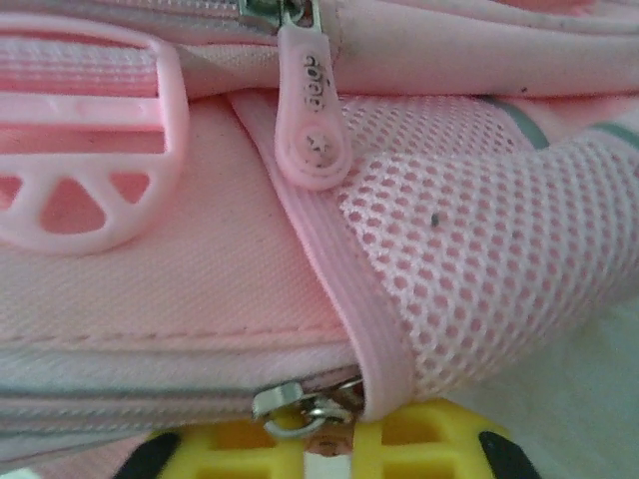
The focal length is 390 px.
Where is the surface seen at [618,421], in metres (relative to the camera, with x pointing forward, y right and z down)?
(0.143, 0.110, 0.065)

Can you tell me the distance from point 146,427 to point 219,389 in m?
0.013

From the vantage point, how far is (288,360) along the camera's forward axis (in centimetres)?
6.6

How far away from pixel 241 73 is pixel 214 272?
1.93 inches

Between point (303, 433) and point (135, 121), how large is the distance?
6.5 centimetres

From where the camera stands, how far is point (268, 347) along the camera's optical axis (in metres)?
0.066

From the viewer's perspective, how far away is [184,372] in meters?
0.060

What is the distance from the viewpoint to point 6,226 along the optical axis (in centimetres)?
6.1

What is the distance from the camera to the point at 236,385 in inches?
2.46

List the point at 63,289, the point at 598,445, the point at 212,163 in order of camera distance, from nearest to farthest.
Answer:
the point at 63,289 → the point at 212,163 → the point at 598,445

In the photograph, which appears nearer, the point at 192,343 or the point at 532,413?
the point at 192,343

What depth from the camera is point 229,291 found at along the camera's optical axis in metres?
0.068

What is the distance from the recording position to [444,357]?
70 millimetres

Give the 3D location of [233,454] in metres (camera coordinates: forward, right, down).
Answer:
(0.059, -0.013, 0.032)

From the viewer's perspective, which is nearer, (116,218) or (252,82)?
(116,218)

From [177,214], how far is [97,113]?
25mm

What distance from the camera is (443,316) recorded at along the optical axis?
2.75 inches
